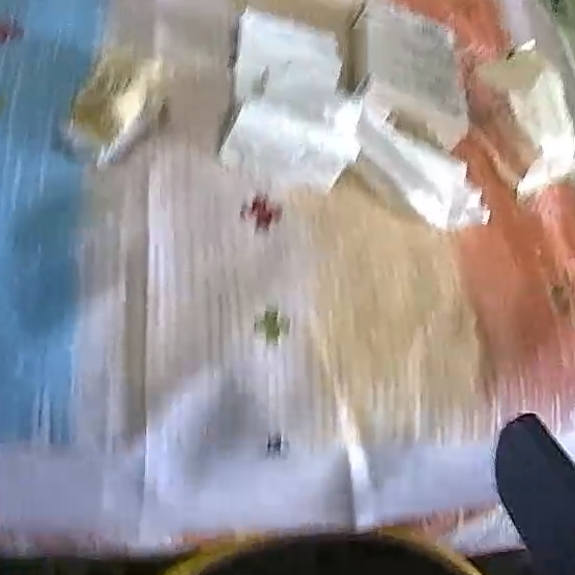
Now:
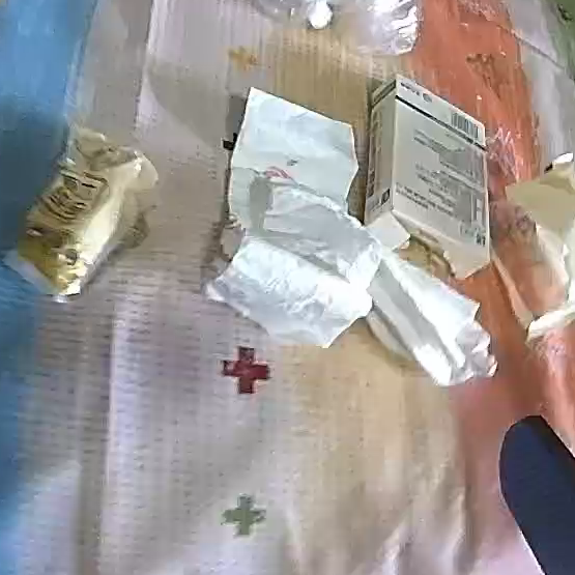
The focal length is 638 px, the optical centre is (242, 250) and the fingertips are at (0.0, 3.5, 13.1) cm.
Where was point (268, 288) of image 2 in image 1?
[269, 137]
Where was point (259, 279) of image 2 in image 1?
[260, 130]
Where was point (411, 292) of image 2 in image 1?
[396, 145]
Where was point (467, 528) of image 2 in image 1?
[484, 352]
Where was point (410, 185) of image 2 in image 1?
[387, 72]
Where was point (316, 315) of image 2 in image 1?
[314, 161]
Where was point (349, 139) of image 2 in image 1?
[332, 45]
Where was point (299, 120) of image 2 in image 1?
[288, 33]
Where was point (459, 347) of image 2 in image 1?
[450, 194]
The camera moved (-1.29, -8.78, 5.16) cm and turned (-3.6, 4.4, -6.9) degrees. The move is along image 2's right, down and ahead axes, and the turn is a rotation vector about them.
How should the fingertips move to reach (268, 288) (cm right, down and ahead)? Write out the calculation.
Same point in image 1: (269, 137)
Lens distortion: small
Without the rotation = (269, 137) rotated by (3.6, -4.4, 6.9) degrees = (236, 97)
Parallax in y = 97 − 288 = -191 px
Pixels from centre = 97 − 250 = -153 px
Depth = (focal length × move down − pixels from centre × move ahead) ÷ parallax = (638 × (-8.78) − (-153) × 5.16) ÷ (-191) = (-5601.64 − (-789.48)) ÷ (-191) = -4812.16 ÷ (-191) = 25.2 cm
Right of the camera = (x − centre x) × depth ÷ focal length = (268 − 242) × 25.2 ÷ 638 = 1.0 cm
Down from the camera = (y − centre y) × depth ÷ focal length = (288 − 250) × 25.2 ÷ 638 = 1.5 cm
From the fingertips = (right, down, depth) − fingertips = (1.0, 1.5, 25.2) − (0.0, 3.5, 13.1) = (1.0, -2.0, 12.1) cm
Would closing now pinch that exact spot? no
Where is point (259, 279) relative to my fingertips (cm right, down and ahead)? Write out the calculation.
Same point in image 1: (260, 130)
Lens distortion: small
Without the rotation = (260, 130) rotated by (3.6, -4.4, 6.9) degrees = (228, 88)
Parallax in y = 88 − 279 = -191 px
Pixels from centre = 88 − 250 = -162 px
Depth = (focal length × move down − pixels from centre × move ahead) ÷ parallax = (638 × (-8.78) − (-162) × 5.16) ÷ (-191) = (-5601.64 − (-835.92)) ÷ (-191) = -4765.72 ÷ (-191) = 25.0 cm
Right of the camera = (x − centre x) × depth ÷ focal length = (259 − 242) × 25.0 ÷ 638 = 0.7 cm
Down from the camera = (y − centre y) × depth ÷ focal length = (279 − 250) × 25.0 ÷ 638 = 1.1 cm
From the fingertips = (right, down, depth) − fingertips = (0.7, 1.1, 25.0) − (0.0, 3.5, 13.1) = (0.7, -2.4, 11.9) cm
Would closing now pinch that exact spot? no
